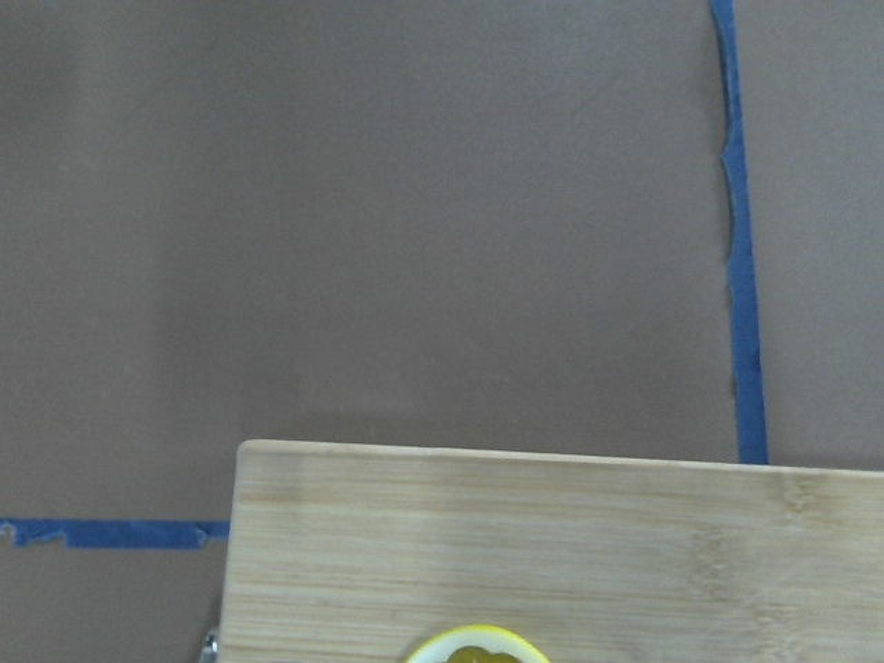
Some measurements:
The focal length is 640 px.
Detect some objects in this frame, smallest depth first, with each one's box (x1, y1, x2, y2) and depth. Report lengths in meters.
1. wooden cutting board: [221, 441, 884, 663], 0.209 m
2. blue tape: [0, 518, 229, 550], 0.233 m
3. blue tape: [710, 0, 768, 464], 0.235 m

